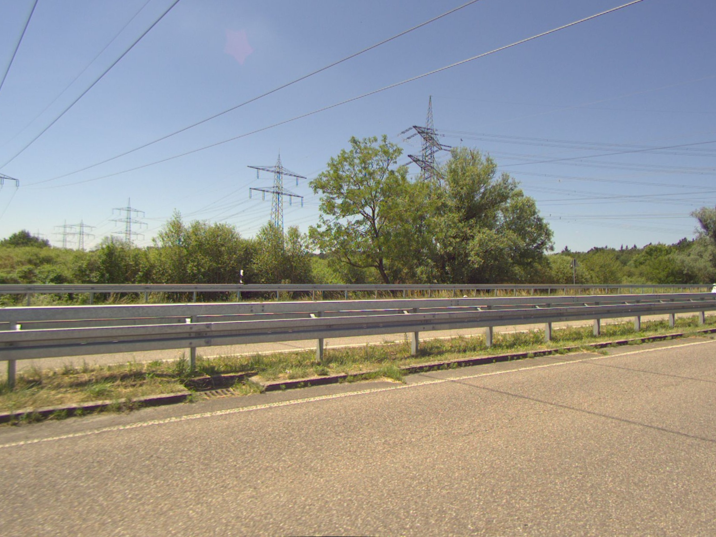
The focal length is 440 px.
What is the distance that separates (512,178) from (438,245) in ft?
32.9

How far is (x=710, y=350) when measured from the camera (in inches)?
361

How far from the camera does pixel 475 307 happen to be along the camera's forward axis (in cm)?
859

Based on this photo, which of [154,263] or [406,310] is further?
[154,263]

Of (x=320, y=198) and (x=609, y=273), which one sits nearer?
(x=320, y=198)

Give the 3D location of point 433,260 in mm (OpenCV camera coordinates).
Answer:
(6884, -686, 40835)

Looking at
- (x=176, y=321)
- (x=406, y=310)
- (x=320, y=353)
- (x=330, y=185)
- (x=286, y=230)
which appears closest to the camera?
(x=176, y=321)

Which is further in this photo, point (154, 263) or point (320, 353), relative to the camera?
point (154, 263)

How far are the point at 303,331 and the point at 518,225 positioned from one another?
130 feet

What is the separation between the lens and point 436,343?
839 cm

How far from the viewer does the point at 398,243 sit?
3278cm

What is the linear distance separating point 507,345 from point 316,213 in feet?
93.6

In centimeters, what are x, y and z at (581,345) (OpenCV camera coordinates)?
(452, 150, 916)

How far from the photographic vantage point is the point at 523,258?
43.2 meters

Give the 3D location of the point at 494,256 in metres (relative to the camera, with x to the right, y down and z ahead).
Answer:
(12.86, -1.11, 42.38)

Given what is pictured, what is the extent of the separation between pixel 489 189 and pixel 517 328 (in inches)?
1212

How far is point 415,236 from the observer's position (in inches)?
1452

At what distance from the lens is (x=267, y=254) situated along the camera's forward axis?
28.8 metres

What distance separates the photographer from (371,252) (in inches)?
1347

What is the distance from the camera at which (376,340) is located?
952cm

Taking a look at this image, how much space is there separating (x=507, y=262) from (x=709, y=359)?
35.4 meters

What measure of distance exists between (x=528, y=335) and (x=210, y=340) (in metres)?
7.13

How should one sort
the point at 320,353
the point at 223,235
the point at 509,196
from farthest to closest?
the point at 509,196 > the point at 223,235 > the point at 320,353
